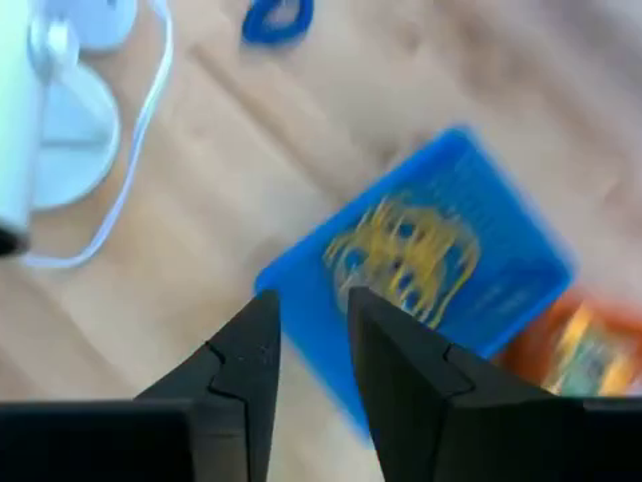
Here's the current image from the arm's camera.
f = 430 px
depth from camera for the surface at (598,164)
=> about 33.6 cm
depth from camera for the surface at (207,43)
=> about 30.2 cm
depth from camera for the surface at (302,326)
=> about 29.3 cm
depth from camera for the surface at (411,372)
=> about 6.8 cm
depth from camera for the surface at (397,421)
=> about 7.5 cm
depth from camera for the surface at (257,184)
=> about 29.8 cm
